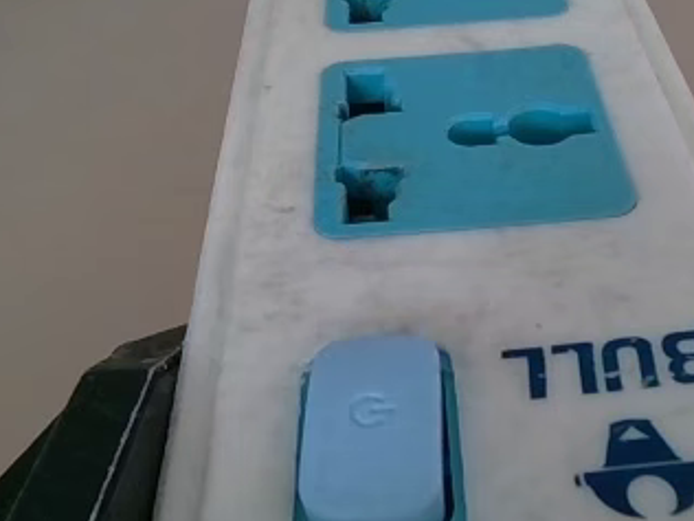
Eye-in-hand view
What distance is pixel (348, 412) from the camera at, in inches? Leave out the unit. 2.7
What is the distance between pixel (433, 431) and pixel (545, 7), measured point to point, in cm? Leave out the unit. 7.0
